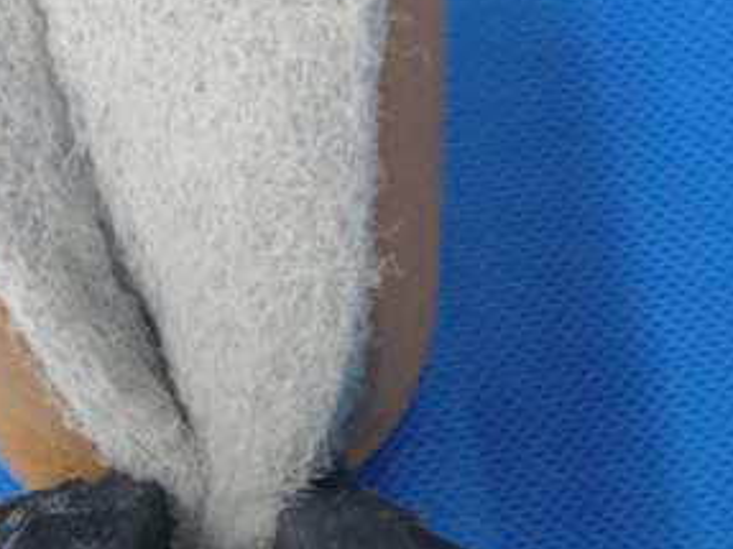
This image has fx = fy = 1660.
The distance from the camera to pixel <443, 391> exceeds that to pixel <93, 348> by 3 cm.
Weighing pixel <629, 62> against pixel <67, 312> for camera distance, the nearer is pixel <67, 312>.
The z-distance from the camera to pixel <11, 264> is 15 cm.
